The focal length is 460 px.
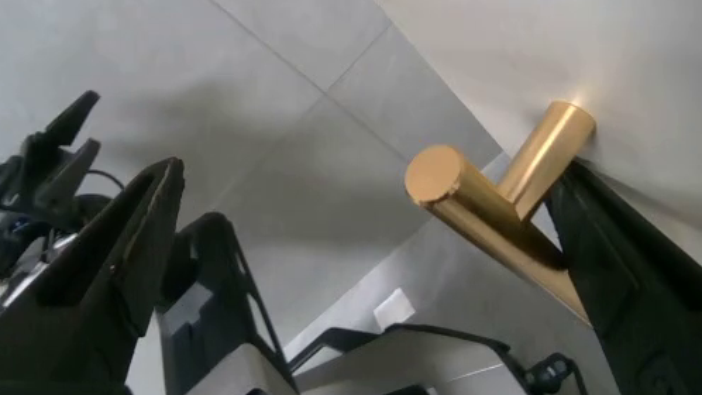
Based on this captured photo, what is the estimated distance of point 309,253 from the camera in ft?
3.041

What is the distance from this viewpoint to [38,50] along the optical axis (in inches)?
19.82

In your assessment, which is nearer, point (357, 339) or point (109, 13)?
point (109, 13)

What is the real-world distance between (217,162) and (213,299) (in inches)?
9.16

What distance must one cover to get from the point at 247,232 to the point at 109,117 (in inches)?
12.76

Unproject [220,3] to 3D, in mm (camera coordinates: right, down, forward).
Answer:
(-156, -231, 535)

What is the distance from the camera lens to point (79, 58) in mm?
524

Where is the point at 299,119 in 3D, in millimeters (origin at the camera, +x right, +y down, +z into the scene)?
(-79, -119, 693)

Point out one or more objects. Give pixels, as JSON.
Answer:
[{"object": "handle", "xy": [498, 196]}]

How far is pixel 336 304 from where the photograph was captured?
1027 mm

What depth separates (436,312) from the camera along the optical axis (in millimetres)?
861

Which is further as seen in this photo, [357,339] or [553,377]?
[357,339]

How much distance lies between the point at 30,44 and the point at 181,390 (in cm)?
41.9

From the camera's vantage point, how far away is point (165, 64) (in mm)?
563

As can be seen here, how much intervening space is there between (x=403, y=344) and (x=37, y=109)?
0.555 meters

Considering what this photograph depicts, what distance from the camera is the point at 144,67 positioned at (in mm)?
555

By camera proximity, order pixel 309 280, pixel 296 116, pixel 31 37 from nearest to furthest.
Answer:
pixel 31 37
pixel 296 116
pixel 309 280

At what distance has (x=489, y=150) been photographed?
88.8cm
